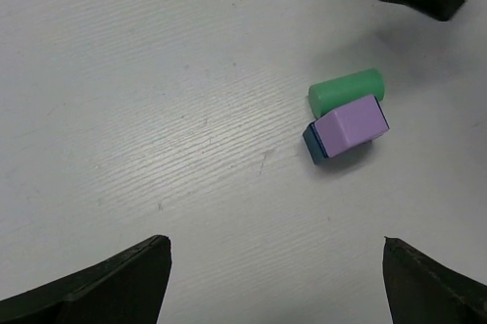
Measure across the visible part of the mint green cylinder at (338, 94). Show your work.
Actual span ≈ 6.4 cm
Edge pixels: (310, 102), (383, 82)
Span in the image = √((383 - 310)² + (102 - 82)²) = 76 px
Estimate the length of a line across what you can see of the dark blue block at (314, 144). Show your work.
Actual span ≈ 2.9 cm
Edge pixels: (307, 127), (321, 161)
Span in the image = √((321 - 307)² + (161 - 127)²) = 37 px
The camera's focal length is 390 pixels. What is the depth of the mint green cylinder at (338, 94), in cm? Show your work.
Distance from the camera = focal length · actual span / span in the image = 390 · 6.4 / 76 = 32.8 cm
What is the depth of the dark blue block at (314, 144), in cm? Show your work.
Distance from the camera = focal length · actual span / span in the image = 390 · 2.9 / 37 = 30.6 cm
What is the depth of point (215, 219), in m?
0.326
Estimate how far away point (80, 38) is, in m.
0.317
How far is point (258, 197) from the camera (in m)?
0.332
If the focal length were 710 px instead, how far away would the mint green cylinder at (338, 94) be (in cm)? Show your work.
Distance from the camera = focal length · actual span / span in the image = 710 · 6.4 / 76 = 59.8 cm
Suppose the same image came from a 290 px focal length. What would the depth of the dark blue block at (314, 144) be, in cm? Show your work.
Distance from the camera = focal length · actual span / span in the image = 290 · 2.9 / 37 = 22.7 cm
